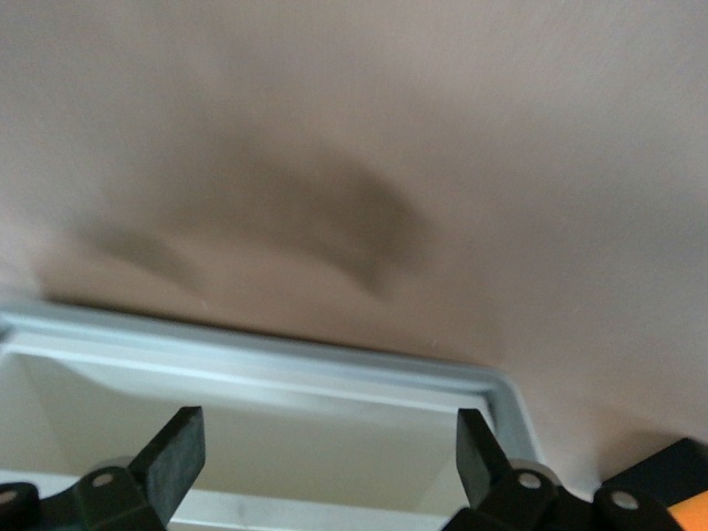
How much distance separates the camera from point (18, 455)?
214 mm
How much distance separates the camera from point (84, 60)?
153 mm
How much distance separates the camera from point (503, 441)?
217 mm
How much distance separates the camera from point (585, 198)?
176 mm
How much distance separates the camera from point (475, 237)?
191 mm
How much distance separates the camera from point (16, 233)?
203 mm
